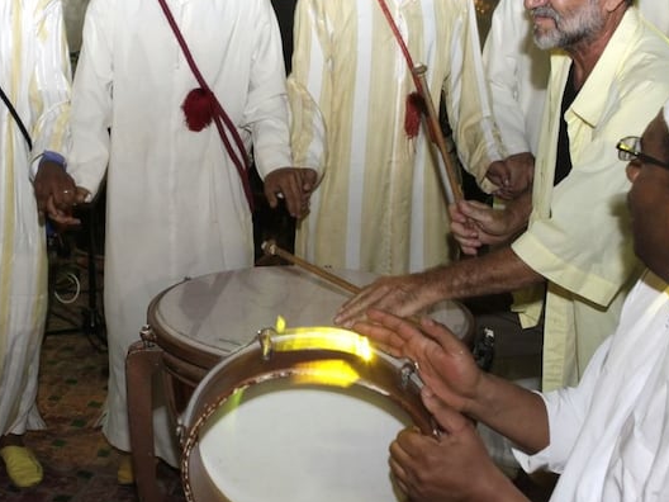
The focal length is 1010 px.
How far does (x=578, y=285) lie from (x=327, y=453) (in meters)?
0.91

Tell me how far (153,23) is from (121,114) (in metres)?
0.40

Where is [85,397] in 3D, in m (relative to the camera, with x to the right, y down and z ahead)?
(-1.25, 0.74, 4.98)

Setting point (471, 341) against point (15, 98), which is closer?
point (471, 341)

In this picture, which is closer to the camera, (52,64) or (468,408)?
(468,408)

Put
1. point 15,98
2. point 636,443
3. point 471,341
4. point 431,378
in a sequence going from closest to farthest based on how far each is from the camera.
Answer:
1. point 636,443
2. point 431,378
3. point 471,341
4. point 15,98

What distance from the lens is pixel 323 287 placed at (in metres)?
3.02

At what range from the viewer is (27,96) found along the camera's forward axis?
13.0 ft

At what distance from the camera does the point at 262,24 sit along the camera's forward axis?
163 inches

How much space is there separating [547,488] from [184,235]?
1.76 m

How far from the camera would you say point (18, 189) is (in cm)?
399

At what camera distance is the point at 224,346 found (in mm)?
2539

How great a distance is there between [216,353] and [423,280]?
0.57 m

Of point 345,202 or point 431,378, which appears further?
point 345,202

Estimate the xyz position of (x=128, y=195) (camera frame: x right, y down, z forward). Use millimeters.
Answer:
(-858, -229, 4124)

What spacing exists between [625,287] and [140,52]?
2.14m

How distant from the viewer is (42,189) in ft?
12.5

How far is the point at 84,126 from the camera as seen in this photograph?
404 centimetres

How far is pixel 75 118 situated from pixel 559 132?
1.95m

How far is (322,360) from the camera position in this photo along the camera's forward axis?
214cm

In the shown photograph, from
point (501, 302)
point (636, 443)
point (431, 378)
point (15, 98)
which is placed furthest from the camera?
point (501, 302)

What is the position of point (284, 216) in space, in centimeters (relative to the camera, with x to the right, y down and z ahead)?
(-29, -20, 578)

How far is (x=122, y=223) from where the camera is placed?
4.15 m
